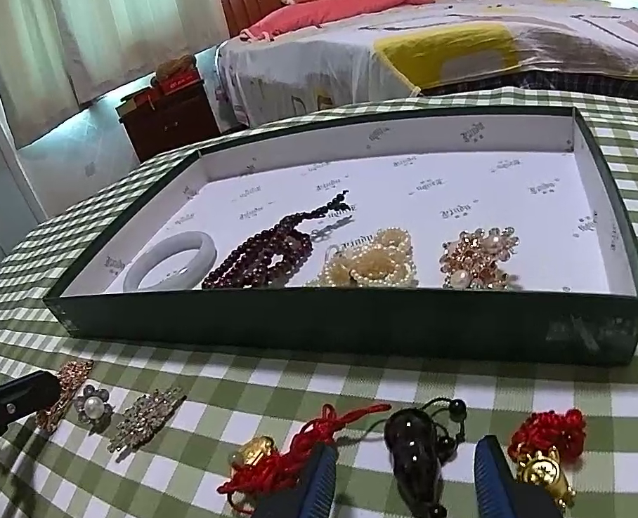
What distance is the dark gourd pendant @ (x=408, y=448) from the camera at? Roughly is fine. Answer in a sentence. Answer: It's about 5 inches away.
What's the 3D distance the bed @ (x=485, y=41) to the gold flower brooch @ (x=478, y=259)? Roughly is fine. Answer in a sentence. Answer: I'd say 20 inches.
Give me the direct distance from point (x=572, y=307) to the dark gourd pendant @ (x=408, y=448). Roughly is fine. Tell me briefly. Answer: Looks like 3 inches.
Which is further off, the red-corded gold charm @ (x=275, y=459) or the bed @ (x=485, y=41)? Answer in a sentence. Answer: That's the bed.
